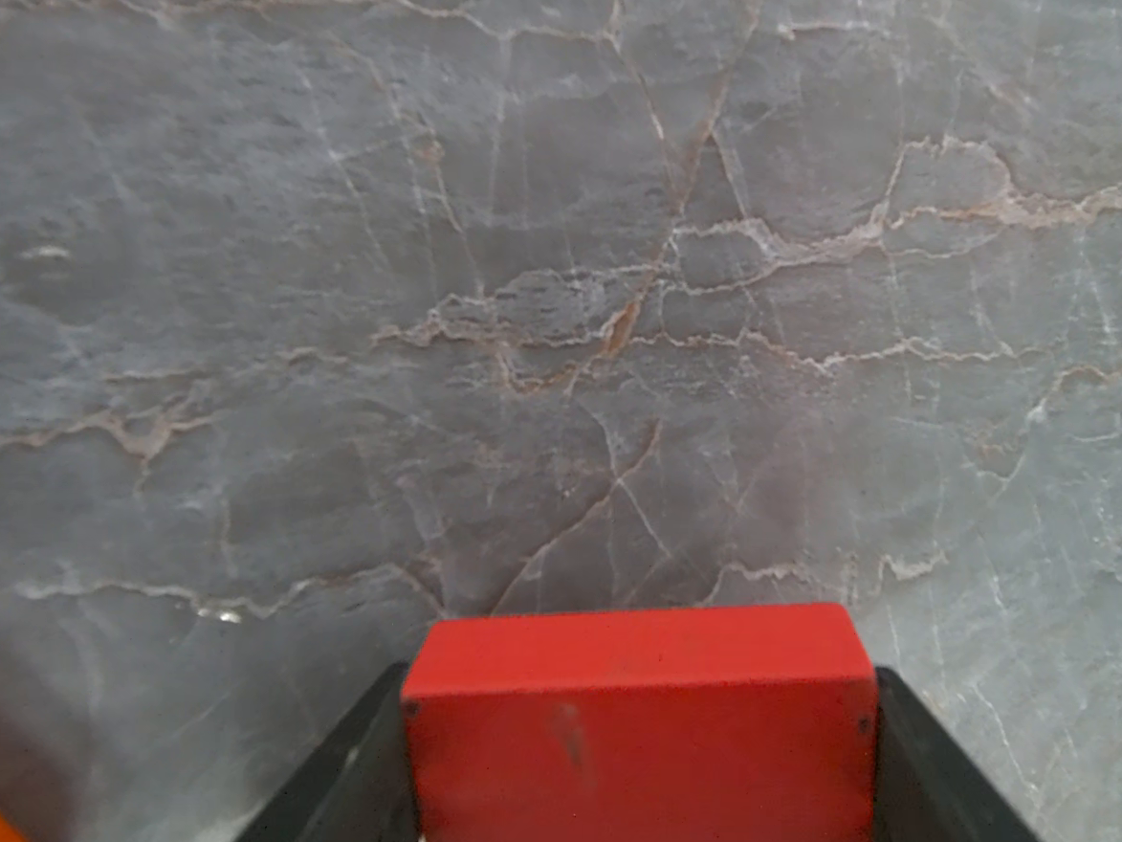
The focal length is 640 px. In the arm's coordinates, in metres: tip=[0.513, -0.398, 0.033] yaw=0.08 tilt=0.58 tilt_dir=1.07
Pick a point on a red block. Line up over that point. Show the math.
Red block: at (619, 742)
Spot straight below the gripper: (636, 703)
Gap right in the picture: about -0.008 m
Gap up in the picture: about 0.004 m
Picture right, in the arm's axes = (cos(yaw), sin(yaw)) = (cos(0.08), sin(0.08)) = (0.997, 0.080)
Picture up, in the arm's axes = (-sin(yaw), cos(yaw)) = (-0.080, 0.997)
Move = gap right * picture right + gap up * picture up = -0.008 * (0.997, 0.080) + 0.004 * (-0.080, 0.997) = (-0.008, 0.003) m
New position = tip + move = (0.513, -0.398) + (-0.008, 0.003) = (0.505, -0.395) m
Distance to move = sqrt((-0.008)^2 + 0.003^2) = 0.009 m
Already lined up (within 0.02 m)? 0.009 < 0.02, so yes
